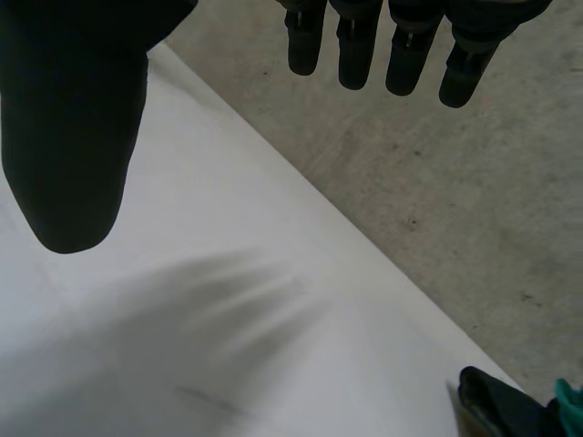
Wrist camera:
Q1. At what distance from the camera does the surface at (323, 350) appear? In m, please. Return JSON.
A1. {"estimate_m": 0.27}

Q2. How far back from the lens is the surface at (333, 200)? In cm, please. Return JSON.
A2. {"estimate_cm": 68}

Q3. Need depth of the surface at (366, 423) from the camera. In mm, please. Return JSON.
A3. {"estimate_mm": 239}

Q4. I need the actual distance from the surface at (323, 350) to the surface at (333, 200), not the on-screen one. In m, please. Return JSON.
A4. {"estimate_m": 0.43}

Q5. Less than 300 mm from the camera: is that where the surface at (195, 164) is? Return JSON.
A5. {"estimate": false}

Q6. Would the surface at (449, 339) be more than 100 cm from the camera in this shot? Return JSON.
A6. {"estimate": false}

